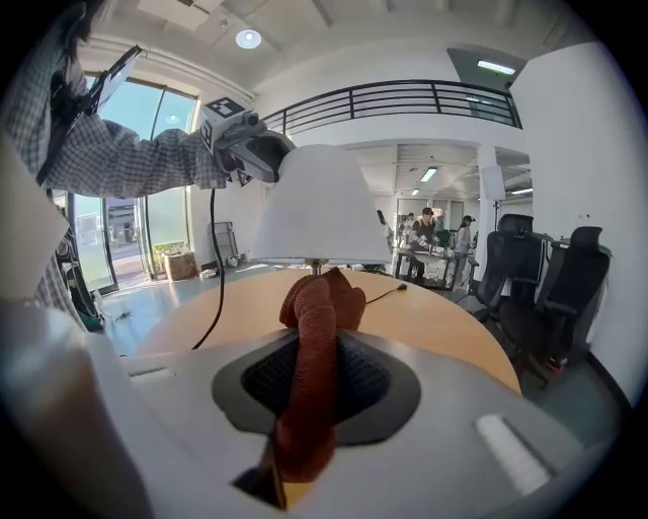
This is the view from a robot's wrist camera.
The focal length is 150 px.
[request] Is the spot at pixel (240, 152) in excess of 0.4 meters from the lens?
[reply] No
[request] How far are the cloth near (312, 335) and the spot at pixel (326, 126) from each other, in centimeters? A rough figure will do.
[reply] 296 centimeters
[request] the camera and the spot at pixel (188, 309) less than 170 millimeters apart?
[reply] No
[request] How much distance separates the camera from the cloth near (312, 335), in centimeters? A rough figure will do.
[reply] 9 centimeters
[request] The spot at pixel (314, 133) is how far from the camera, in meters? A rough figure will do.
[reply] 2.19 meters
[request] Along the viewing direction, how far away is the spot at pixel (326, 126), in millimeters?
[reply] 2081 millimeters
